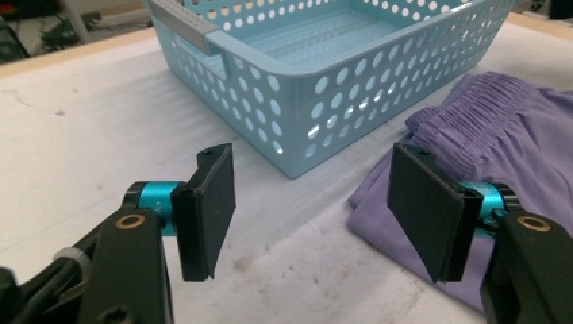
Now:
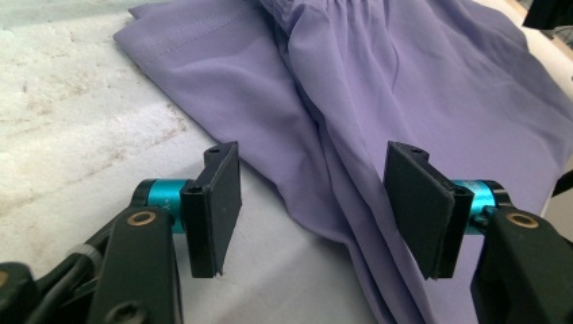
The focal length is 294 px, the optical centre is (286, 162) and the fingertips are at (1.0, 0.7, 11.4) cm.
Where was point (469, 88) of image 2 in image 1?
out of view
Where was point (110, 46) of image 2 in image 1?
[344, 230]
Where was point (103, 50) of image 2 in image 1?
[342, 235]
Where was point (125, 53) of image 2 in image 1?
[356, 234]
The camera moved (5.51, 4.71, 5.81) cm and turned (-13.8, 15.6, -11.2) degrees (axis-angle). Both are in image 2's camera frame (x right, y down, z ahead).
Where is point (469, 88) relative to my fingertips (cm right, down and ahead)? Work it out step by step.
In image 1: out of view, so can't triangulate
Estimated depth ≈ 18.1 cm
Right of the camera = (x - centre x) × depth / focal length = (469 - 286) × 18.1 / 294 = 11.3 cm
Down from the camera = (y - centre y) × depth / focal length = (88 - 162) × 18.1 / 294 = -4.6 cm
From the fingertips = (right, down, depth) - fingertips = (11.3, -4.6, 18.1) - (1.0, 0.7, 11.4) = (10.3, -5.3, 6.7) cm
Between the fingers? no
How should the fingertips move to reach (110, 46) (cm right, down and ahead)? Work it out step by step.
In image 1: (344, 230)
Lens distortion: small
With the camera's turn undone = (344, 230) rotated by (13.8, -15.6, 11.2) degrees = (256, 159)
Disparity in x = 256 - 110 = 146 px
Pixels from centre = 256 - 286 = -30 px
Depth = (focal length × move right - pixels from centre × move ahead) / disparity = (294 × 5.51 - (-30) × 5.81) / 146 = (1619.94 - (-174.3)) / 146 = 1794.24 / 146 = 12.3 cm
Right of the camera = (x - centre x) × depth / focal length = (110 - 286) × 12.3 / 294 = -7.4 cm
Down from the camera = (y - centre y) × depth / focal length = (46 - 162) × 12.3 / 294 = -4.9 cm
From the fingertips = (right, down, depth) - fingertips = (-7.4, -4.9, 12.3) - (1.0, 0.7, 11.4) = (-8.4, -5.6, 0.9) cm
Between the fingers? no
